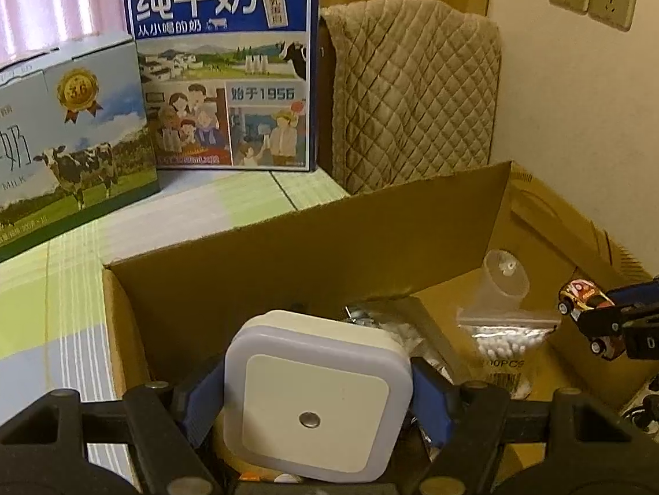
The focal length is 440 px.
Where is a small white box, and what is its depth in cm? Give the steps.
Position in the image: (318, 394)
Opposite edges: (225, 380), (405, 415)
Size in pixels = sqrt((405 - 225)^2 + (415 - 380)^2) = 183 px
True size: about 5.5 cm
Distance from the camera = focal length * true size / size in pixels = 440 * 5.5 / 183 = 13.2 cm
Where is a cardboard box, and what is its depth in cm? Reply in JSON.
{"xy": [32, 149], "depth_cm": 35.2}
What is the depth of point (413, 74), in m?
0.609
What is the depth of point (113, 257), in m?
0.409
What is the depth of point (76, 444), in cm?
6.8
